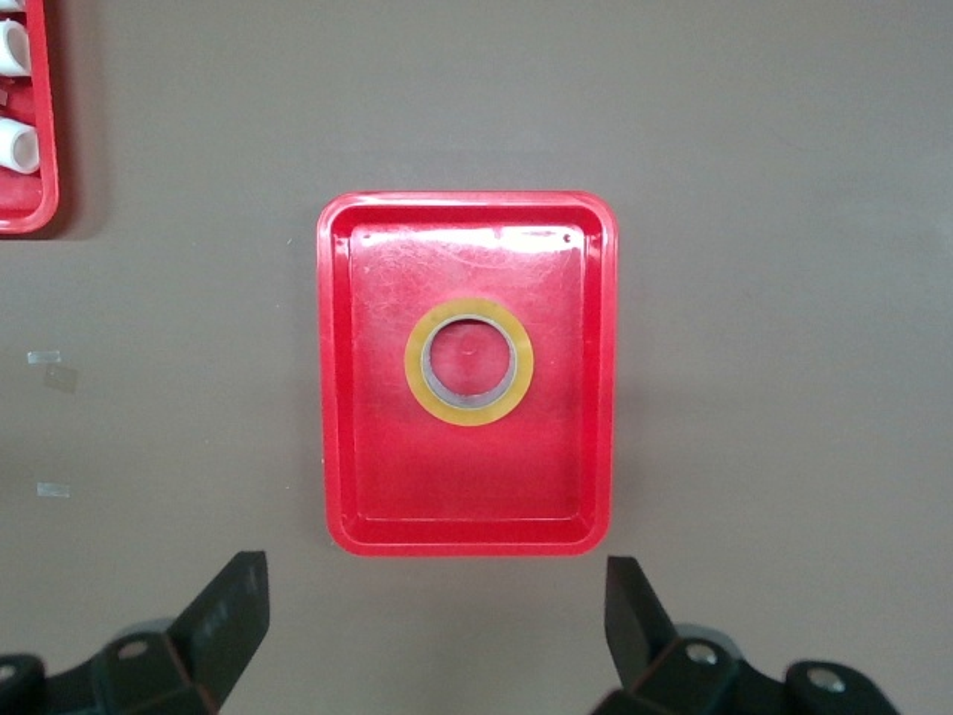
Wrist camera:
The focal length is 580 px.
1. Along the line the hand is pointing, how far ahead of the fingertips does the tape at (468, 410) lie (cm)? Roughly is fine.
34 cm.
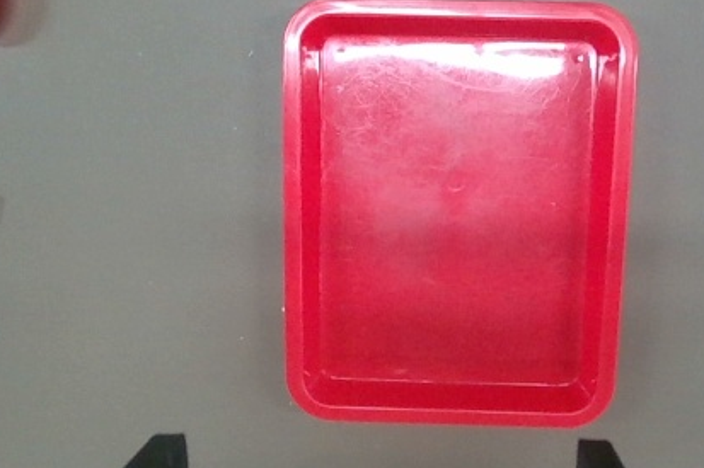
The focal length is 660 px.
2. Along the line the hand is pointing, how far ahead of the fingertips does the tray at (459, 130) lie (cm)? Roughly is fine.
37 cm.
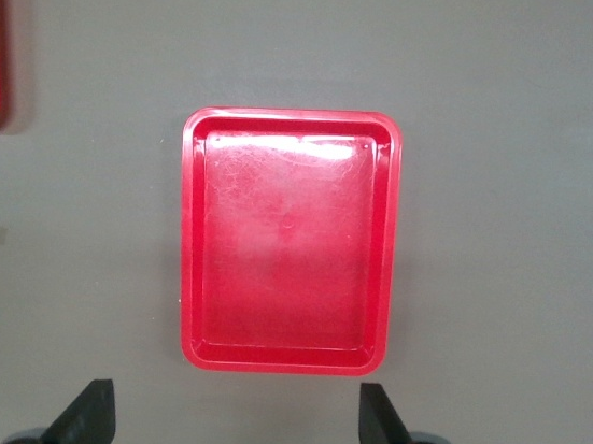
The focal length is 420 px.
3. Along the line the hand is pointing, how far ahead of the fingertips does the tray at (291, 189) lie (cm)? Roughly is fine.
38 cm.
